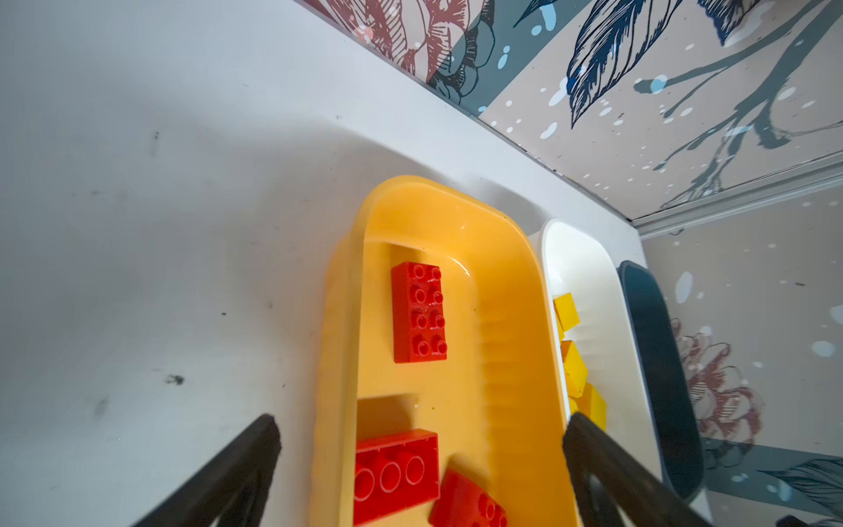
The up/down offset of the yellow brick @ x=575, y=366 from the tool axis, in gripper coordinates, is 0.129 m down.
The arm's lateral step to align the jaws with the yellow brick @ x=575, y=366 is 0.150 m to the right.
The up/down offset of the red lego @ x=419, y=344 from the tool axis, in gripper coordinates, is 0.045 m down.
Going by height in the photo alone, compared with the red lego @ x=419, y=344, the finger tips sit lower.
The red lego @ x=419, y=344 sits 0.095 m from the gripper's fingertips.
